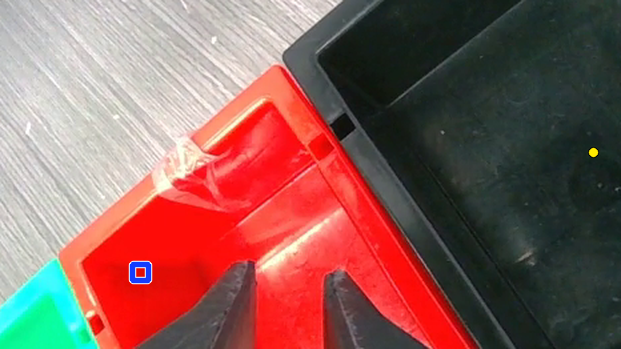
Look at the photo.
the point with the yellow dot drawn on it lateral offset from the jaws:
Right: 11.7cm
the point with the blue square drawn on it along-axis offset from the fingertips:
5.9cm
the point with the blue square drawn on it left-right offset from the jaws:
Left: 6.5cm
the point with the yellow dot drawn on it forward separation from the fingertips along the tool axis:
7.7cm
